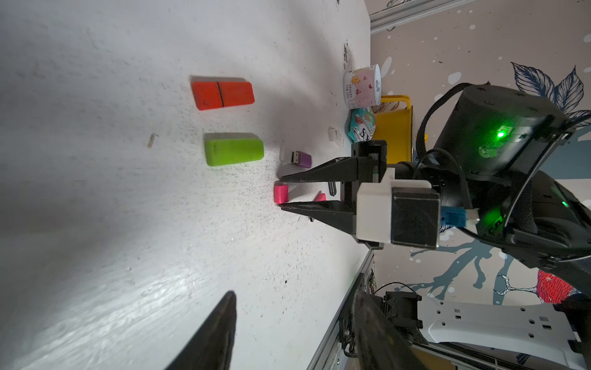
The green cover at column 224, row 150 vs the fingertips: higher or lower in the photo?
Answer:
Higher.
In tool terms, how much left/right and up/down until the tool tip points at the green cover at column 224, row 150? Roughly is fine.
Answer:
Left 5 centimeters / up 4 centimeters.
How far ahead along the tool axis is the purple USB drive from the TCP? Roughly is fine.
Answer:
18 centimeters.
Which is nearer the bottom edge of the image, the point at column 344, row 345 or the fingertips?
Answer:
The point at column 344, row 345.
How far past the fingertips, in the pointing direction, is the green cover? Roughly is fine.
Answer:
8 centimeters.
